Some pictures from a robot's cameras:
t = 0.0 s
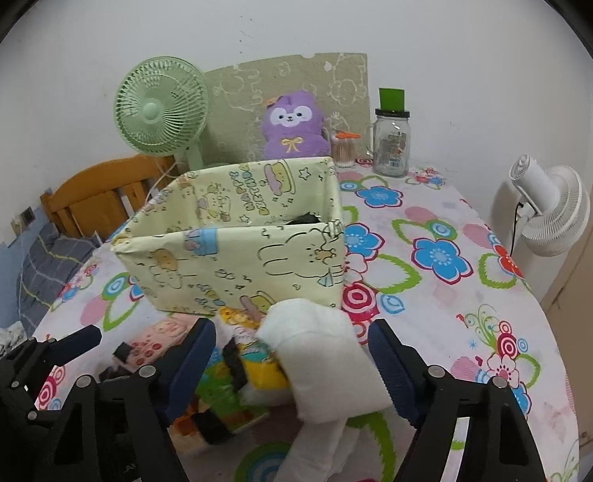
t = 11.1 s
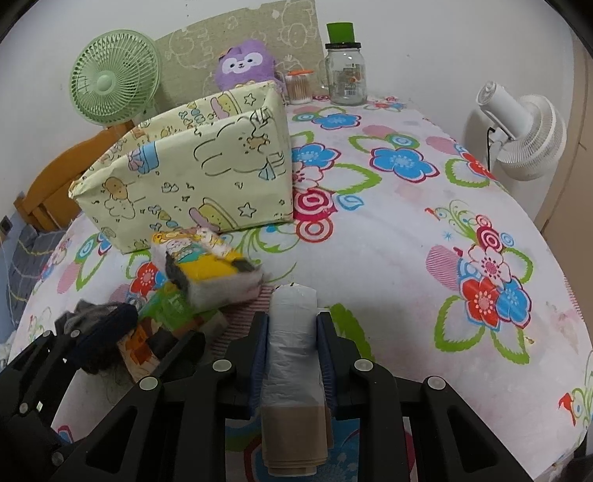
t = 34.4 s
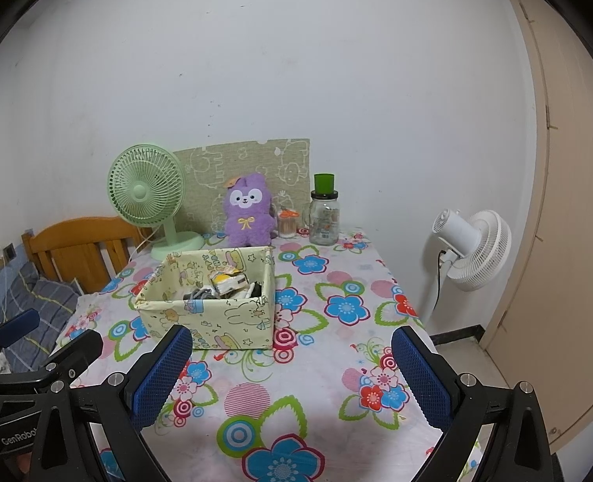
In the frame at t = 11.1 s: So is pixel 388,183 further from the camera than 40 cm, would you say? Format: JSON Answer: {"value": false}
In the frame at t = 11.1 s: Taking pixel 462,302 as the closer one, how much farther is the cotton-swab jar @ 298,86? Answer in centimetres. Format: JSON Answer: {"value_cm": 33.5}
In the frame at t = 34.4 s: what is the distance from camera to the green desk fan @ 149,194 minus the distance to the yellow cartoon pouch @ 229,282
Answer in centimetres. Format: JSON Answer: {"value_cm": 13.8}
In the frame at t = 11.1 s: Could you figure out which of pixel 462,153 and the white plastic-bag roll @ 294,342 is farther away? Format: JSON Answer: {"value": "pixel 462,153"}
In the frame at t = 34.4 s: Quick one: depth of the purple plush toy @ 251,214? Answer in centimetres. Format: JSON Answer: {"value_cm": 64.2}
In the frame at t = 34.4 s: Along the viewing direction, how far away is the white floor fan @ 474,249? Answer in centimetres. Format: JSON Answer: {"value_cm": 62.2}
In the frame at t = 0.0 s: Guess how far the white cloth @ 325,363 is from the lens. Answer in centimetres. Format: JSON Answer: {"value_cm": 12.7}
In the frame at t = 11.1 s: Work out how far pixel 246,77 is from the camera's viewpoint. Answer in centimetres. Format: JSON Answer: {"value_cm": 41.2}
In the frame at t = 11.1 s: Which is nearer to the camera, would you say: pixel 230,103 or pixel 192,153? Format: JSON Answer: {"value": "pixel 192,153"}
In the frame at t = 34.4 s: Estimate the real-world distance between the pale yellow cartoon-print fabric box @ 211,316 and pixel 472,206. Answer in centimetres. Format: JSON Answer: {"value_cm": 99.1}
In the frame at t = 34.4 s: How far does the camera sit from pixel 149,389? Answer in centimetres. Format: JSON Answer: {"value_cm": 6.2}
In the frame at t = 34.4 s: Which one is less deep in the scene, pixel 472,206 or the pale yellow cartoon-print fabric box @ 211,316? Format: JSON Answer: {"value": "pale yellow cartoon-print fabric box @ 211,316"}
